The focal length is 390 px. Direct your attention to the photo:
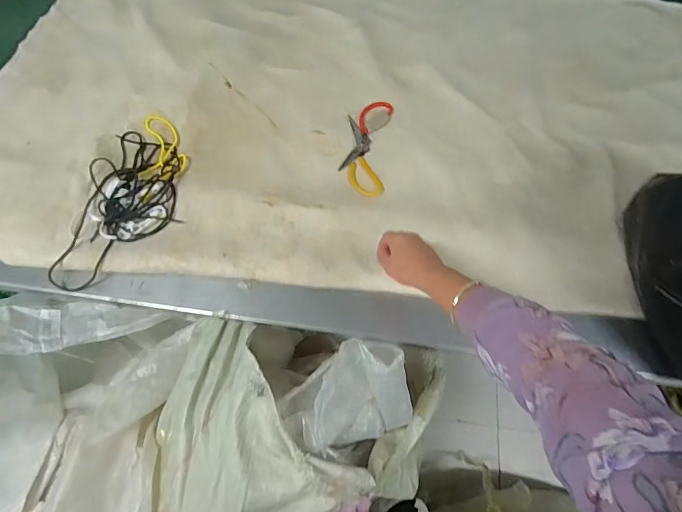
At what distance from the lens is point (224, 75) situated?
88.2 centimetres

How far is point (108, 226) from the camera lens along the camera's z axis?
0.706 m

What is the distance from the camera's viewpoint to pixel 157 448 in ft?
2.887

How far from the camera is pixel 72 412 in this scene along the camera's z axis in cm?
119.5

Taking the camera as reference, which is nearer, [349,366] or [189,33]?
[349,366]

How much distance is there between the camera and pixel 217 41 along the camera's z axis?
0.922m

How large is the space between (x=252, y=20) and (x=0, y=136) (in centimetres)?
60.6

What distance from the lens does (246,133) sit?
33.06 inches

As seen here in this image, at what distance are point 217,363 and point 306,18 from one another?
2.770ft

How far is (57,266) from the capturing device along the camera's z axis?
2.224 feet

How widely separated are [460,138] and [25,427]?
1.445 m

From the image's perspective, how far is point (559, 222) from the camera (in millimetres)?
772

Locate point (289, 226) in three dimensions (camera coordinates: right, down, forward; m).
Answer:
(-0.095, -0.054, 0.725)

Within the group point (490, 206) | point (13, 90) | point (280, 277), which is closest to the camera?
point (280, 277)

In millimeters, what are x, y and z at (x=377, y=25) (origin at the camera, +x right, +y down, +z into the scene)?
(86, -552, 938)

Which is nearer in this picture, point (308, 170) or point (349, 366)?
point (349, 366)

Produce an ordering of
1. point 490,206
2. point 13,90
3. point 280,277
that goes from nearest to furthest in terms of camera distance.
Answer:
point 280,277, point 490,206, point 13,90

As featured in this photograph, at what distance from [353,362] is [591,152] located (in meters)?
0.693

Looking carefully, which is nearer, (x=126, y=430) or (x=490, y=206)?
(x=490, y=206)

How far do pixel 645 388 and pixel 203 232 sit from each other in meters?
0.654

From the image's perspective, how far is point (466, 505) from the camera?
100.6cm

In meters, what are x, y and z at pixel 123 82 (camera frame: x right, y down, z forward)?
(-0.488, -0.389, 0.876)

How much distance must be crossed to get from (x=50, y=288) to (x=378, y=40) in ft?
2.804
